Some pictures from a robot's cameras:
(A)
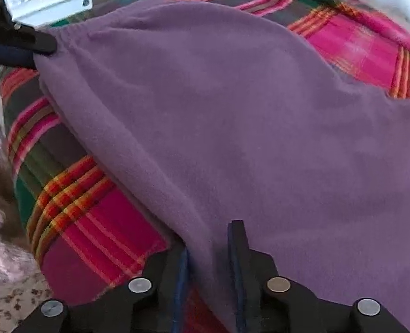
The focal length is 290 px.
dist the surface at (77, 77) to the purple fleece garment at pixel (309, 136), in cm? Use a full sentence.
The direct distance between the surface at (77, 77) and the purple fleece garment at pixel (309, 136) works out to 15.4 centimetres.
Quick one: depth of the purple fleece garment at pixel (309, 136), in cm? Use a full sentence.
The purple fleece garment at pixel (309, 136) is at a depth of 16.3 centimetres.
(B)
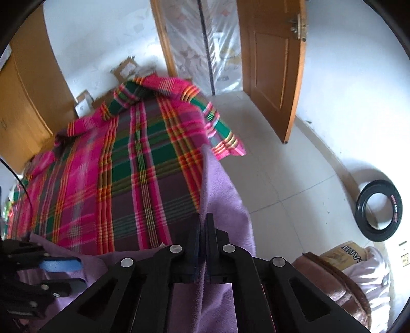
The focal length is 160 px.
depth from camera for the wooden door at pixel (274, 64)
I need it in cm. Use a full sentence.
The wooden door at pixel (274, 64) appears at a camera distance of 88.3 centimetres.
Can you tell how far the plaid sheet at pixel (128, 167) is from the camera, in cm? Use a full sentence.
The depth of the plaid sheet at pixel (128, 167) is 23.4 centimetres.
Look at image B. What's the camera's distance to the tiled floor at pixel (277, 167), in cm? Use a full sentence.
The distance from the camera to the tiled floor at pixel (277, 167) comes out to 104.1 centimetres.
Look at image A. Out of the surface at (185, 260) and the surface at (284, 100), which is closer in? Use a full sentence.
For the surface at (185, 260) versus the surface at (284, 100), closer to the camera is the surface at (185, 260).
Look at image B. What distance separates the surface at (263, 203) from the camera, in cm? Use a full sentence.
Along the camera's viewing axis, the surface at (263, 203) is 90.8 centimetres out.
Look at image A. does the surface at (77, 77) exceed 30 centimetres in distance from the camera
Nope.
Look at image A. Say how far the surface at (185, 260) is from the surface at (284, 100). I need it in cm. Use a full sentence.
The direct distance between the surface at (185, 260) and the surface at (284, 100) works out to 12.4 centimetres.
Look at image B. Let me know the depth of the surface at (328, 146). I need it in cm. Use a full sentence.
The depth of the surface at (328, 146) is 95.1 centimetres.
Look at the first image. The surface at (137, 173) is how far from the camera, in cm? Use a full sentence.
The image puts the surface at (137, 173) at a depth of 13.8 centimetres.
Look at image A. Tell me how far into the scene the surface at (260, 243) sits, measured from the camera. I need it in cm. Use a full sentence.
The image puts the surface at (260, 243) at a depth of 12.5 centimetres.
